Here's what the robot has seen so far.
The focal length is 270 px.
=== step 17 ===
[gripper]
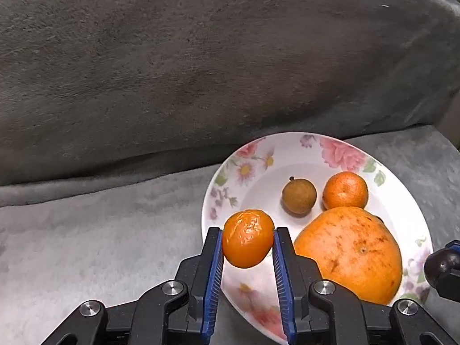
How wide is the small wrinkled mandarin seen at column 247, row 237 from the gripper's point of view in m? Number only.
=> 0.022
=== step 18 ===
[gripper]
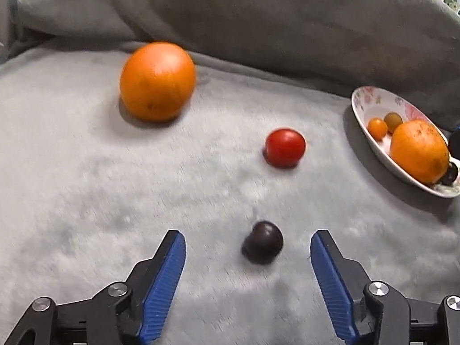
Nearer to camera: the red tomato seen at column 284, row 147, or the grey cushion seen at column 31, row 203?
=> grey cushion
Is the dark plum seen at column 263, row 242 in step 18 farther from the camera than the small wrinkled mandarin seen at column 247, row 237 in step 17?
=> Yes.
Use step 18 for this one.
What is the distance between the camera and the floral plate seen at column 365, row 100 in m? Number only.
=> 0.315
